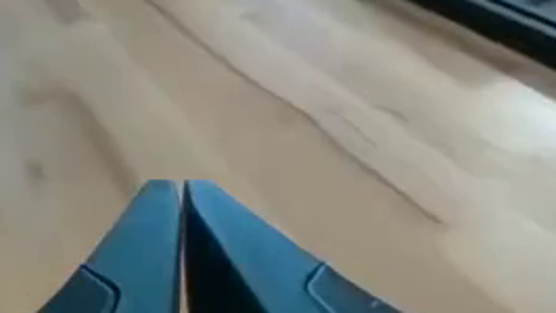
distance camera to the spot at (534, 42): 41.7 cm
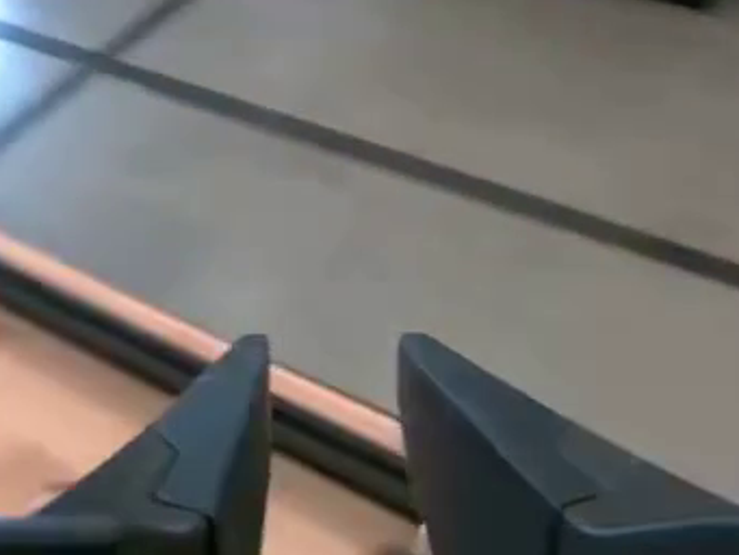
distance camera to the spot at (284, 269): 149.5 cm
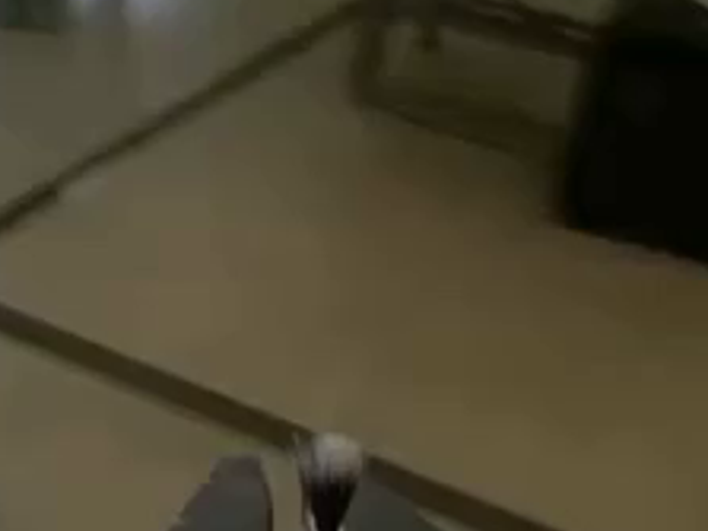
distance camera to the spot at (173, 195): 241.8 cm
